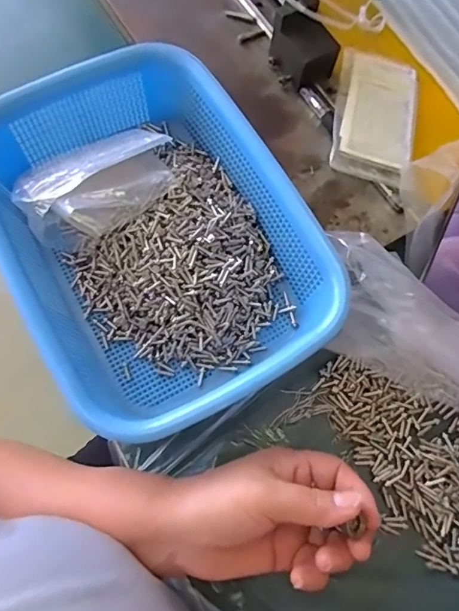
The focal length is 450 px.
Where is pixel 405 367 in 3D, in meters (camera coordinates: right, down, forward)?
(0.142, 0.050, 0.371)

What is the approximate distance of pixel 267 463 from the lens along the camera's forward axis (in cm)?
30.0

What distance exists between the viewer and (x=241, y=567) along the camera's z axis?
11.62 inches

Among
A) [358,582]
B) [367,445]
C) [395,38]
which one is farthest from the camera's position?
[395,38]

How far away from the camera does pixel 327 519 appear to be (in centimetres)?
27.1

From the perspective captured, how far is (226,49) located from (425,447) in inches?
15.98

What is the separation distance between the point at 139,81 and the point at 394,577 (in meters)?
0.433

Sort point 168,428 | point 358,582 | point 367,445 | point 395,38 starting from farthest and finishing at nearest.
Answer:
point 395,38
point 367,445
point 358,582
point 168,428

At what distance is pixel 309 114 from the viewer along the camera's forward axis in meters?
0.434

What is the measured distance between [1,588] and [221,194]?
305 mm

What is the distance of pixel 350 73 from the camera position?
0.427 metres

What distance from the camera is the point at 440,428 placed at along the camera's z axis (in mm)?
358

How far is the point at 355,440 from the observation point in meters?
0.353

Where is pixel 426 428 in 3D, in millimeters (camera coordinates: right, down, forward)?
(153, 96, 358)

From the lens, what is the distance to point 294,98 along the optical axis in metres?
0.439

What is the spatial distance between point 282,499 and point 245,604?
8.8 cm

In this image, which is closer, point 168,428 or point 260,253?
point 168,428

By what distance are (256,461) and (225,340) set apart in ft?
0.317

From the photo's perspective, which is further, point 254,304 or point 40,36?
point 40,36

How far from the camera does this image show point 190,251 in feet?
1.159

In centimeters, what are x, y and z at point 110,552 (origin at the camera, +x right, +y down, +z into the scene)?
(-7.1, 14.8, 27.1)

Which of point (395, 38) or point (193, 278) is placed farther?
point (395, 38)

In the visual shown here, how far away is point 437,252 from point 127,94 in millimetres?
299
